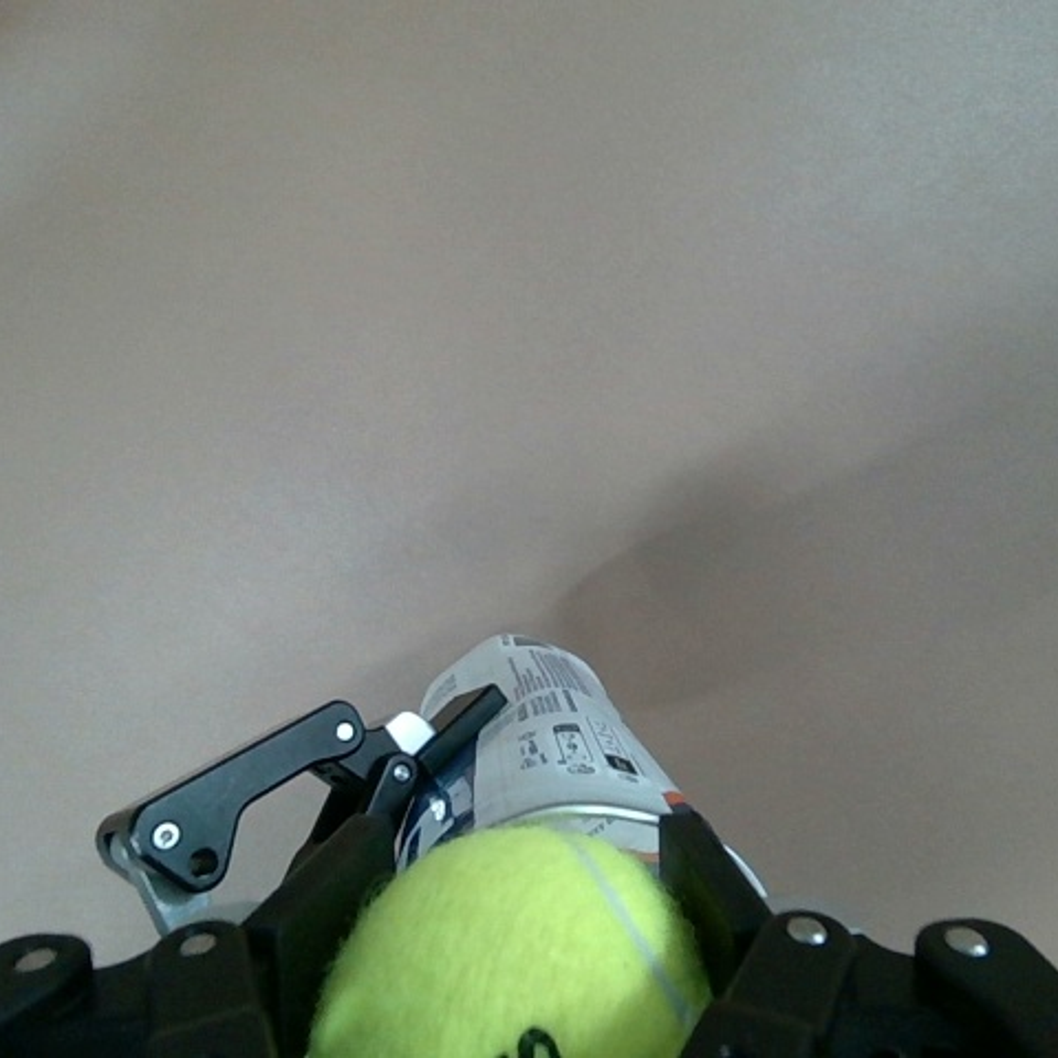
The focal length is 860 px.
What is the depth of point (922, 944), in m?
0.101
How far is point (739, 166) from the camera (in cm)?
33.1
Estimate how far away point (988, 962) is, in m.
0.097
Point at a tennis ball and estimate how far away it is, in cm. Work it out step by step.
Pixel: (530, 942)
Edge pixels: (347, 942), (693, 942)
Size in pixels = 693 − 347 = 346 px
True size ≈ 4.6 cm
Distance = focal length × true size ÷ size in pixels = 860 × 4.6 ÷ 346 = 11.4 cm
